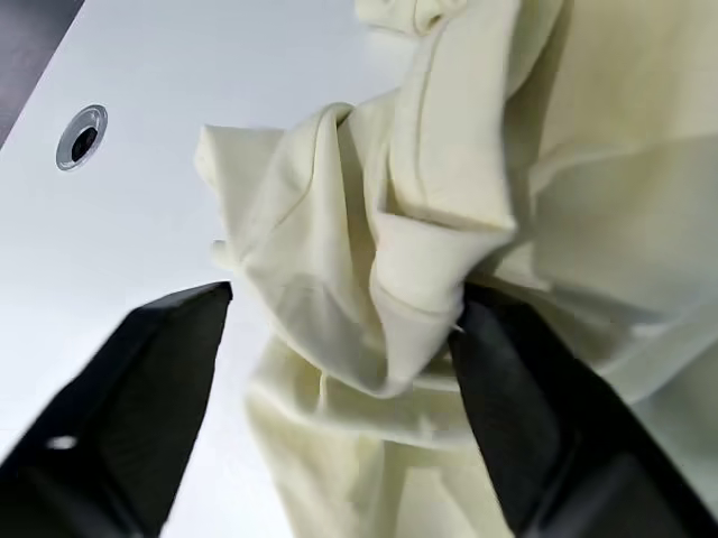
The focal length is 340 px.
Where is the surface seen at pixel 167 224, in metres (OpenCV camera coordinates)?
(-0.122, -0.039, 0.218)

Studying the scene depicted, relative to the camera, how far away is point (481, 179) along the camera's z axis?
71 millimetres

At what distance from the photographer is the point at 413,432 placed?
98 millimetres

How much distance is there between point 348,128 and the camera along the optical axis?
0.123 m

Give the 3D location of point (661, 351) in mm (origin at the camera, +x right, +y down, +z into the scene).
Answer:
(77, 17, 87)

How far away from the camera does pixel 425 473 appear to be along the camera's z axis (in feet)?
0.365

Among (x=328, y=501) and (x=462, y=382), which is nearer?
(x=462, y=382)

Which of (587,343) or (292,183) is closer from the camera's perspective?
(587,343)

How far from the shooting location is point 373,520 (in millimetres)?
110

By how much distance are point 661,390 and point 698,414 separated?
16 millimetres

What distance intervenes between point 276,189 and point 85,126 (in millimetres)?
300

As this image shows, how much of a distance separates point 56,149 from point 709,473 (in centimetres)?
46.6

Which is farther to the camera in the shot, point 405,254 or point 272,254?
point 272,254

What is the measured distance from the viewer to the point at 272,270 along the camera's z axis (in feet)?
0.356

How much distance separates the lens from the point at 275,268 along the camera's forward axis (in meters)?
0.108

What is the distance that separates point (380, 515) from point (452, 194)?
0.102 m

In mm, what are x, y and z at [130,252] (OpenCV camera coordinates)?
(-152, -22, 227)

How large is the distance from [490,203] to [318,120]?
7.6 centimetres

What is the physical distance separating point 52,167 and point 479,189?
0.388 m

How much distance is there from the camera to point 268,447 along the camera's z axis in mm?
124

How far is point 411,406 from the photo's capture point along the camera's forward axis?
9.9 cm
